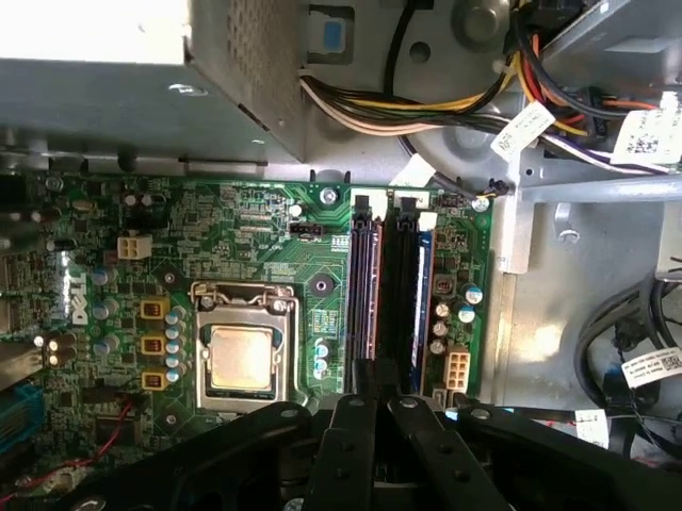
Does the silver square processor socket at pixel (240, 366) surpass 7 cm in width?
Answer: No
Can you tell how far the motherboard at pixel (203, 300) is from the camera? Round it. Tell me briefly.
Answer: Roughly 21 cm from the viewpoint.
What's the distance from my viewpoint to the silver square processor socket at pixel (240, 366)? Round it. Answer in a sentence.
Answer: It's roughly 21 cm from the lens.
